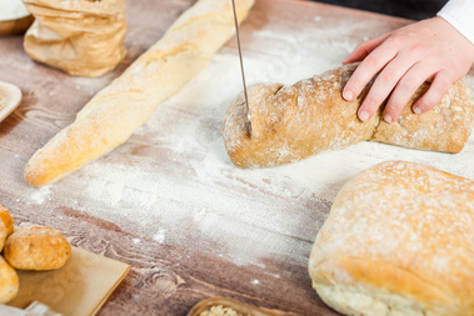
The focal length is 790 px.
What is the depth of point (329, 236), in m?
0.828
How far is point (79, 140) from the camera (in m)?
0.975
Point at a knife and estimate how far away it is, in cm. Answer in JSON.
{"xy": [239, 50], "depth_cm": 97.0}
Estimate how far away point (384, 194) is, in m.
0.848
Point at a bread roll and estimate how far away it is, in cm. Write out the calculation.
Pixel: (335, 121)
Endpoints: (223, 124), (473, 116)
Apparent size = sqrt((473 - 223)^2 + (124 - 116)^2) = 250 px
Actual size: about 30.5 cm
Depth = focal length * actual size / apparent size = 790 * 30.5 / 250 = 96.4 cm
